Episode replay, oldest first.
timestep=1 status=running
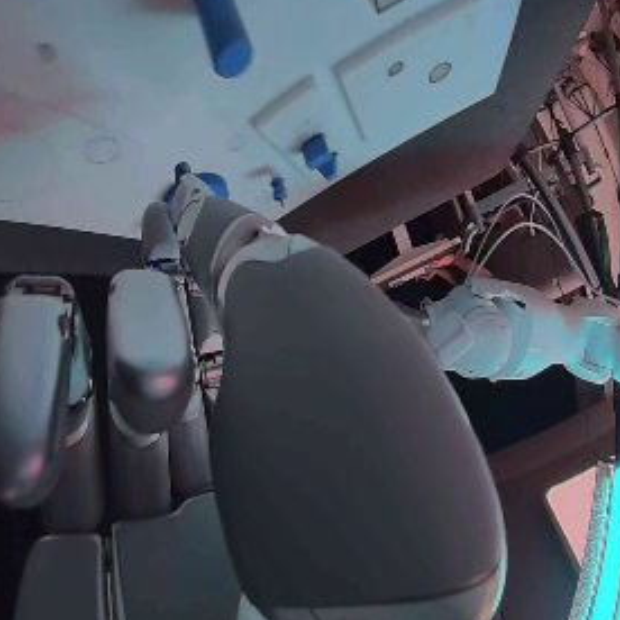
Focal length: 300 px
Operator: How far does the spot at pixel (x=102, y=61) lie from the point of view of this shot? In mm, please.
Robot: approx. 107 millimeters
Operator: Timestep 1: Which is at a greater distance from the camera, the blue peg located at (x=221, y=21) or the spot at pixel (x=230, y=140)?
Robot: the spot at pixel (x=230, y=140)
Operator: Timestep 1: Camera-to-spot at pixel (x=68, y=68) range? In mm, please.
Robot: approx. 98 millimeters
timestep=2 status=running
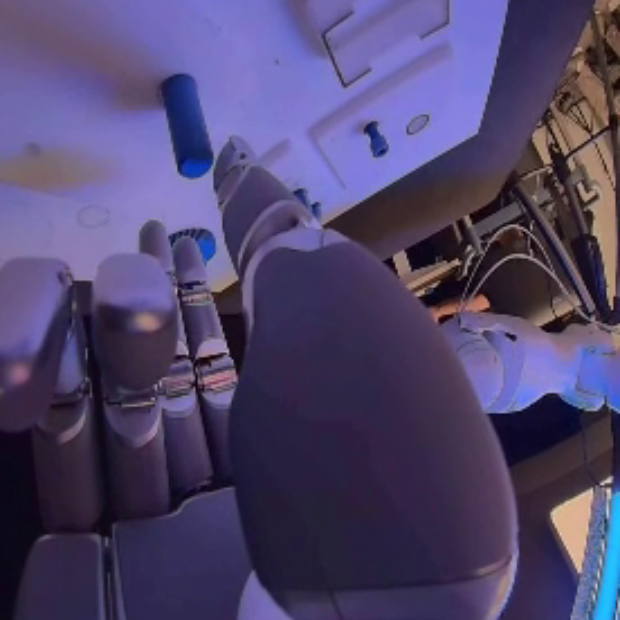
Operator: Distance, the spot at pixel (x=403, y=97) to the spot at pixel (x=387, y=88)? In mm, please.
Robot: approx. 20 millimeters
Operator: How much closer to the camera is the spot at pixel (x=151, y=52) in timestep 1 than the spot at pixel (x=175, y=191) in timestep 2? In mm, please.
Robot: 81 millimeters
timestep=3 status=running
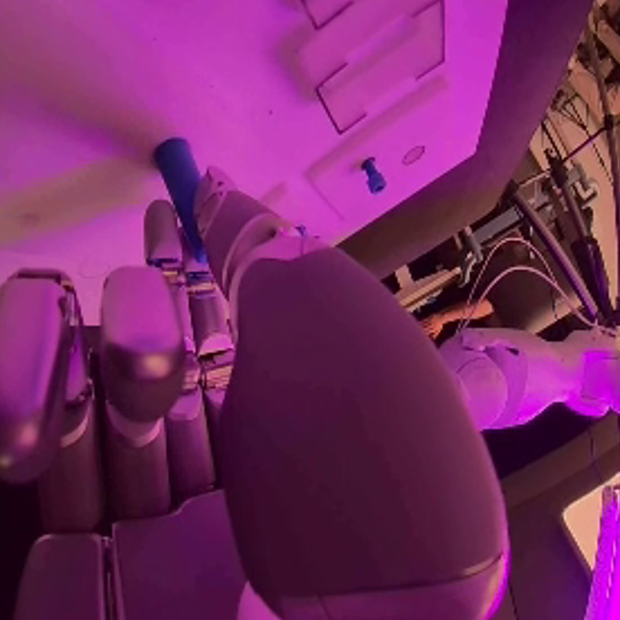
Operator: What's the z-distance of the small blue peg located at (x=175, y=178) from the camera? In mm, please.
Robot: approx. 115 millimeters
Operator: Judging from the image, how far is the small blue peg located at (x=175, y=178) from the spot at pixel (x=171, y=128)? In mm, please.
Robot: approx. 27 millimeters
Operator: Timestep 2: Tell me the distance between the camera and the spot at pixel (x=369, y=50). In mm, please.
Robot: approx. 137 millimeters
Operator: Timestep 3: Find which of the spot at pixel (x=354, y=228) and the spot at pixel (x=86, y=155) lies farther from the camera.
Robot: the spot at pixel (x=354, y=228)
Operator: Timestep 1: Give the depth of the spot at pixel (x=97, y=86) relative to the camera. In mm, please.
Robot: approx. 116 millimeters
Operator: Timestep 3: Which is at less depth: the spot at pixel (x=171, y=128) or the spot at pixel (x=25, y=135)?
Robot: the spot at pixel (x=25, y=135)
